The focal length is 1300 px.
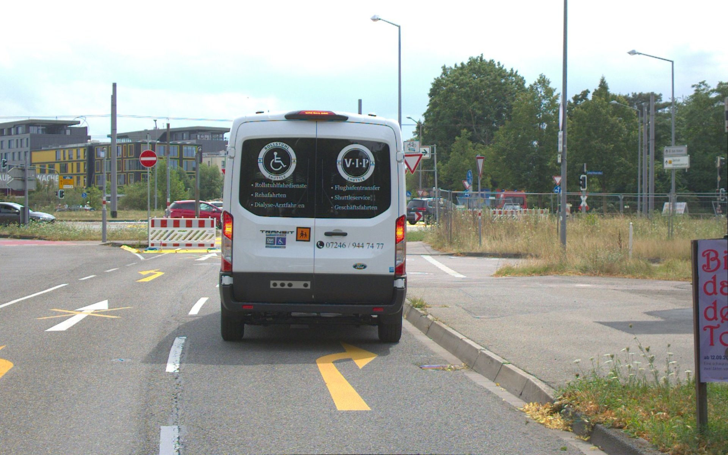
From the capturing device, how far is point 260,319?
13951 mm

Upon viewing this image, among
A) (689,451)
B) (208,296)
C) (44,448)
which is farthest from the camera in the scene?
(208,296)

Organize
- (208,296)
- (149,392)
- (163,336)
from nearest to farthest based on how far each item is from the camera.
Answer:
1. (149,392)
2. (163,336)
3. (208,296)

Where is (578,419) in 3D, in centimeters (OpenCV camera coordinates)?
(150, 135, 898)

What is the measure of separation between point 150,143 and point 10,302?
25071mm

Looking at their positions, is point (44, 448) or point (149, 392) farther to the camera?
point (149, 392)

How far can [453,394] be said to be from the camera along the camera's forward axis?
34.9ft

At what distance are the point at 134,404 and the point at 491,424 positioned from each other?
2.74 m

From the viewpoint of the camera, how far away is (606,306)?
1756 centimetres

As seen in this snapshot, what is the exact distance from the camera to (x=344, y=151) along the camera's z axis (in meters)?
13.1

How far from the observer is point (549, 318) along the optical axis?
52.2 ft

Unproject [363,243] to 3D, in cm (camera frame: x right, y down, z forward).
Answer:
(2, 21, 1307)

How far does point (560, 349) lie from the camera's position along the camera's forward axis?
12.7 m

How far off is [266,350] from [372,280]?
4.70ft

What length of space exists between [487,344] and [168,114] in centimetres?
3258

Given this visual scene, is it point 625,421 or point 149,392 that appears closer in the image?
point 625,421

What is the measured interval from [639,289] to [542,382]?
11.4 metres

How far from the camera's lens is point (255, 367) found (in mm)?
12288

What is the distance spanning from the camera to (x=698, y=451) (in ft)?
24.5

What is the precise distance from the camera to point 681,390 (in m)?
9.24

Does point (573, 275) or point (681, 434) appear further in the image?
point (573, 275)

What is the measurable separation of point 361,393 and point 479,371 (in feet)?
6.81

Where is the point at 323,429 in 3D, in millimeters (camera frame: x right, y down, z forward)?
(-260, 1416, 8954)
